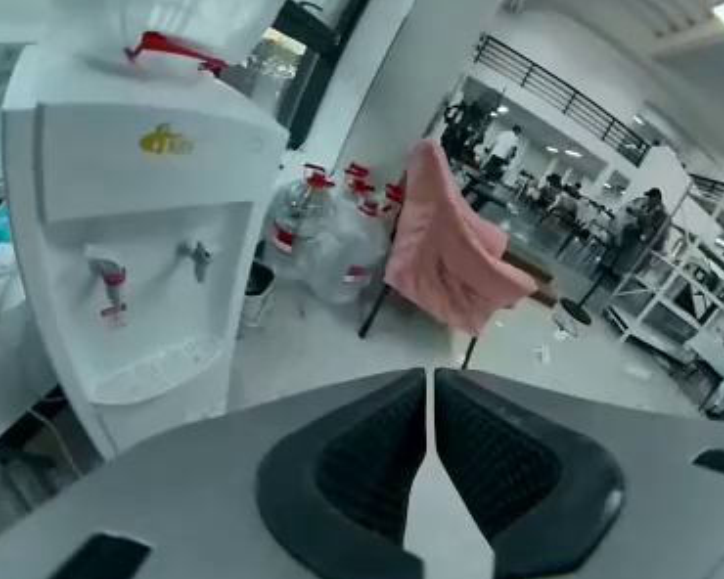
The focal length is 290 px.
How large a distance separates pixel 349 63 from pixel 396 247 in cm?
115.4

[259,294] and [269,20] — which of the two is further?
[259,294]

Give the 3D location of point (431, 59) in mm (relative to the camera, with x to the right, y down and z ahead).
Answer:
(336, -1250, 1267)

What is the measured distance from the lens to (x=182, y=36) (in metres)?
0.210

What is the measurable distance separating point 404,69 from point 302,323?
1.429m

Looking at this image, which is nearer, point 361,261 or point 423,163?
point 423,163

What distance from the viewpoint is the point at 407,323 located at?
1.511m

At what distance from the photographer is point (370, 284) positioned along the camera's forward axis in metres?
1.593

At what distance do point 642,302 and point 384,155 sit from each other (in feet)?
12.330

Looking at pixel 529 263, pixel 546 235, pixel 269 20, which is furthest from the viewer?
pixel 546 235

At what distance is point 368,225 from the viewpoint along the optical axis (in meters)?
1.224

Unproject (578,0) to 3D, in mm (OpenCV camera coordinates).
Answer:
(1841, -2543, 1363)

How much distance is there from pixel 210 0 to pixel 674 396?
13.405 feet

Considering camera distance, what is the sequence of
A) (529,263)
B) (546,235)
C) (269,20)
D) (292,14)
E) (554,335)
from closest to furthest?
(269,20) < (292,14) < (554,335) < (529,263) < (546,235)

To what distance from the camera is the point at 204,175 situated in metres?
0.287

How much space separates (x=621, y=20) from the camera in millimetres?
1283

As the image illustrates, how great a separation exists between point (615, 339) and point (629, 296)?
95.7 centimetres

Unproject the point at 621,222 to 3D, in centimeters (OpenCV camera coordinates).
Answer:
(348.5, -78.2, 296.3)

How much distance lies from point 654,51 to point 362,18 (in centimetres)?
274.4

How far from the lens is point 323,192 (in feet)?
4.026

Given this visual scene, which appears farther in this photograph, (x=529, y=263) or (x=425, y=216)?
(x=529, y=263)

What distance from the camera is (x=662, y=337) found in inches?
107.67

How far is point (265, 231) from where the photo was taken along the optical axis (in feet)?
4.361
